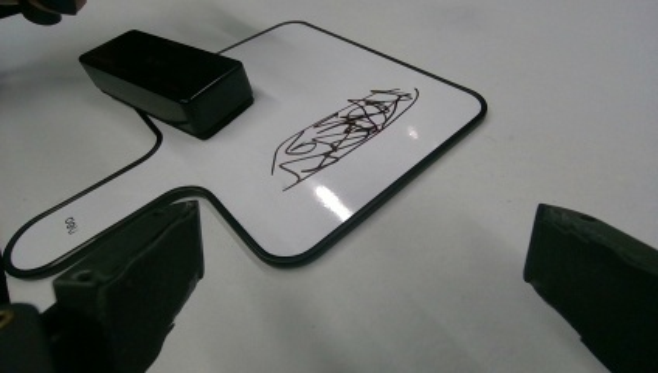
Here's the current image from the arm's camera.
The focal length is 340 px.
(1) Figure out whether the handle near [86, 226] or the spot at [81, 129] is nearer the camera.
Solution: The handle near [86, 226] is closest.
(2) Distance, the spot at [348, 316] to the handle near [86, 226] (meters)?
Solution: Just about 0.142 meters.
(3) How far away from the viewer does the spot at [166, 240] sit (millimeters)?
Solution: Roughly 64 millimeters from the viewpoint.
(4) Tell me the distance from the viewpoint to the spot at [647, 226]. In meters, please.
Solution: Maybe 0.141 meters.
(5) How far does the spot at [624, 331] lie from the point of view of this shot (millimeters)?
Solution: Its depth is about 69 millimeters.
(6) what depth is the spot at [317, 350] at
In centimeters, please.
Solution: 12.5 centimeters.
